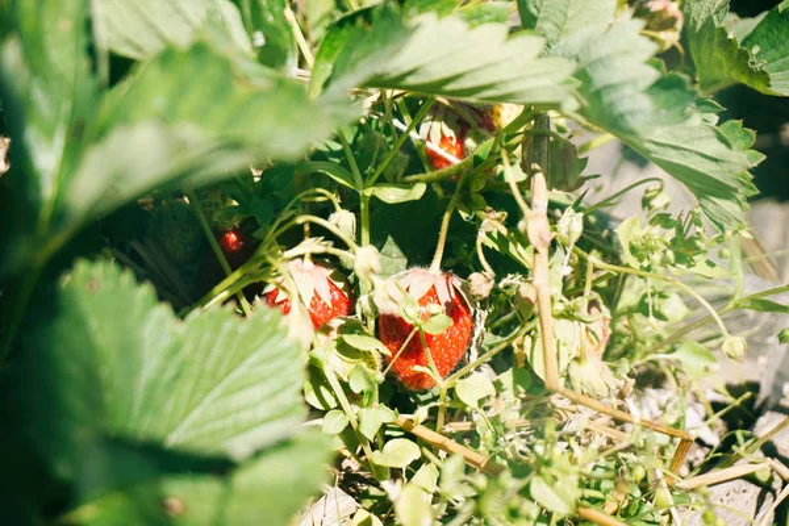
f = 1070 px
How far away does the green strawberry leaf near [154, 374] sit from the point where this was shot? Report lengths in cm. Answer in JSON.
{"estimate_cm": 24.0}
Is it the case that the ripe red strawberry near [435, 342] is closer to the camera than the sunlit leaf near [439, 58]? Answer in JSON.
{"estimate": false}
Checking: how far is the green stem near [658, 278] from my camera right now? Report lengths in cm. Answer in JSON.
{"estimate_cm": 32.6}
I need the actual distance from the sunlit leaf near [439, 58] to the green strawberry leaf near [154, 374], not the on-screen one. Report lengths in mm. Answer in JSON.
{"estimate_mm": 99}
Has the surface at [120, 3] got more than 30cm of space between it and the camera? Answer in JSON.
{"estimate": false}
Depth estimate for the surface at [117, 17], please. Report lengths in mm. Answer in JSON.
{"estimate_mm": 245}
